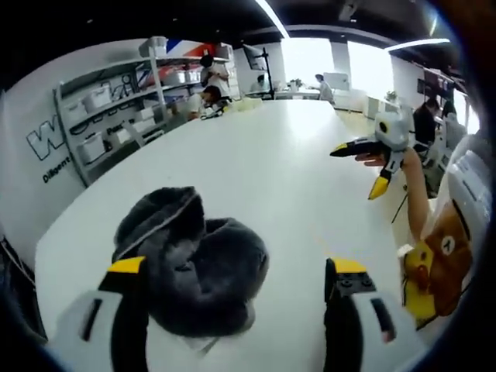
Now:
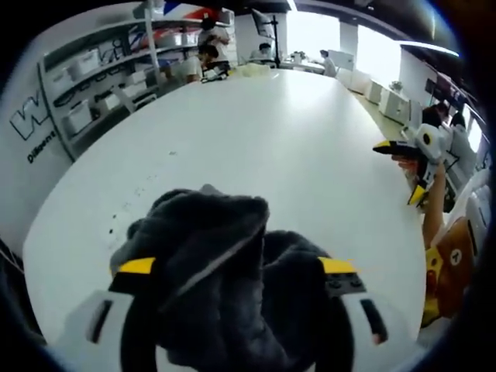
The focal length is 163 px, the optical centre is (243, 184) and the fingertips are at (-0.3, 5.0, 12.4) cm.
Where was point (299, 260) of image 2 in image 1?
[227, 231]
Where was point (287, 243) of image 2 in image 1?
[224, 223]
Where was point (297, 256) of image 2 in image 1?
[227, 229]
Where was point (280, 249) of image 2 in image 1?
[218, 227]
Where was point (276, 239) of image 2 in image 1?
[219, 222]
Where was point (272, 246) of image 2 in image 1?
[214, 226]
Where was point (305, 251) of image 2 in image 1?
[233, 227]
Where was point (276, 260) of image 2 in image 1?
[212, 232]
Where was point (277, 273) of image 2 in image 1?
[210, 239]
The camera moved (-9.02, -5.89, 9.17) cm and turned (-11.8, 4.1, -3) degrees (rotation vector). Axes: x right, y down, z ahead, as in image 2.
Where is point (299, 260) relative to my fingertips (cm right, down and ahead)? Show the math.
In image 1: (227, 231)
Lens distortion: too large to triangulate
Depth by eye ≈ 13.9 cm
Right of the camera ≈ 5.5 cm
Down from the camera ≈ 7.3 cm
From the fingertips = (right, down, depth) - fingertips = (5.5, 7.3, 13.9) - (-0.3, 5.0, 12.4) = (5.8, 2.3, 1.5) cm
Is that point where the fingertips would close? no
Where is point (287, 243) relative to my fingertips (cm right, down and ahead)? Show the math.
In image 1: (224, 223)
Lens distortion: small
Corrected for the turn = (224, 223) rotated by (11.8, -4.1, 3) degrees = (212, 188)
Disparity in x = 212 - 287 = -75 px
Pixels from centre = 212 - 243 = -31 px
Depth = (focal length · move right - pixels from centre · move ahead) / disparity = (163 · (-9.02) - (-31) · 9.17) / (-75) = (-1470.26 - (-284.27)) / (-75) = -1185.99 / (-75) = 15.8 cm
Right of the camera ≈ 4.7 cm
Down from the camera ≈ 6.2 cm
From the fingertips = (right, down, depth) - fingertips = (4.7, 6.2, 15.8) - (-0.3, 5.0, 12.4) = (5.0, 1.2, 3.4) cm
Is that point where the fingertips would close? no
